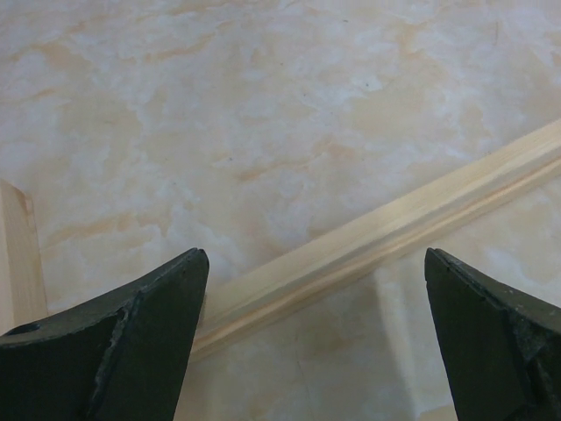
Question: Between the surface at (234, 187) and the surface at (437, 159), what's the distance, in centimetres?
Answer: 12

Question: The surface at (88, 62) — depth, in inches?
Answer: 12

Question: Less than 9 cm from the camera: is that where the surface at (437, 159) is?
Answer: no

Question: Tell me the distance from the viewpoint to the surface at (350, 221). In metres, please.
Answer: 0.20

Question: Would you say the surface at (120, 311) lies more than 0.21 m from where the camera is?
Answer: no

